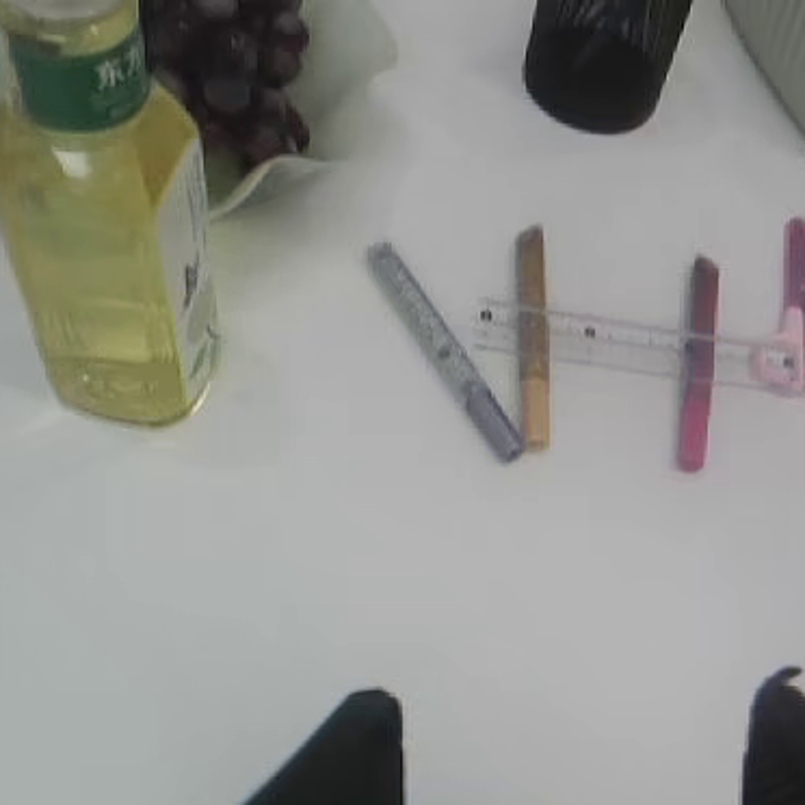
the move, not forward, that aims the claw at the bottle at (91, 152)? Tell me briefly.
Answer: Shift it 14.9 centimetres to the left and 4.9 centimetres up.
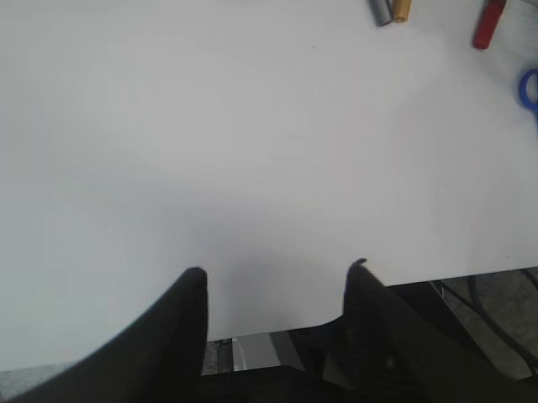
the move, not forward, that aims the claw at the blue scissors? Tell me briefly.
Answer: Shift it 21.5 centimetres to the right and 1.4 centimetres up.
